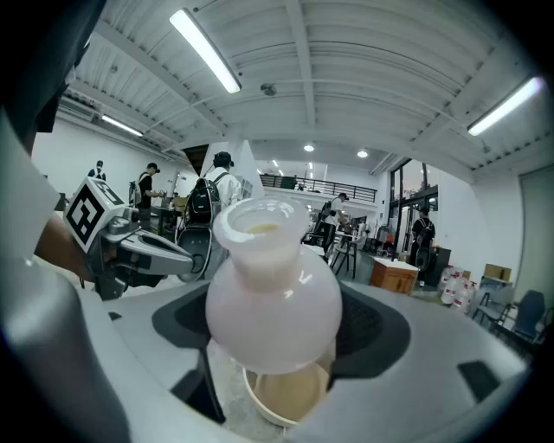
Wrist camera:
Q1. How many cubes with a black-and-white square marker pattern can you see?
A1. One

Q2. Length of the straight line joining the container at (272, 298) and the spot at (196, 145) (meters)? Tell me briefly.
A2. Approximately 4.02 m.

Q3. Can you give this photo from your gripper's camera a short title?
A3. Pale vase in a busy workshop

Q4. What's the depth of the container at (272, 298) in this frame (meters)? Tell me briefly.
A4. 0.06 m or so.

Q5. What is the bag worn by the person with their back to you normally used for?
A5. It's for carrying belongings on the back.

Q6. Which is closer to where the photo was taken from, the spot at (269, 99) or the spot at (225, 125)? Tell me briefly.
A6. Pretty sure it's the spot at (269, 99).

